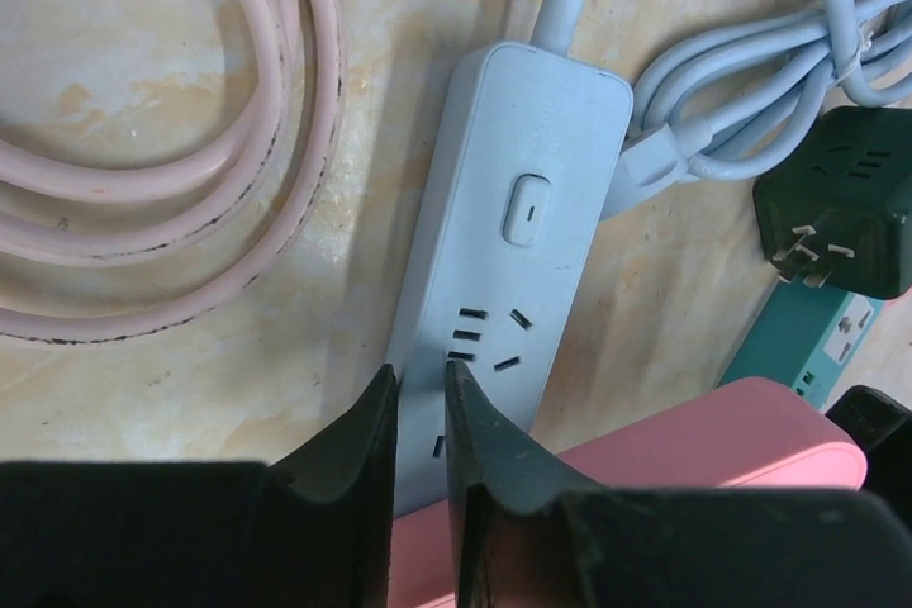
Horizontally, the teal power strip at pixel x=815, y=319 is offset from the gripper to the right.
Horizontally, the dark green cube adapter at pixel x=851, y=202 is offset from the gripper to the right.
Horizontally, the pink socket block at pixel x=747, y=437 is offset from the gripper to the right.
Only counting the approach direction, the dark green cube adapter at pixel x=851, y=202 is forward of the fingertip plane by 3.3 inches.
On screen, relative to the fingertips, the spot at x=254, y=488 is lower.
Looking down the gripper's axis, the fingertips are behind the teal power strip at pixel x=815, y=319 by 3.3 inches.
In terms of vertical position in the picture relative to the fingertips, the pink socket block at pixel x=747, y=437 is further down.
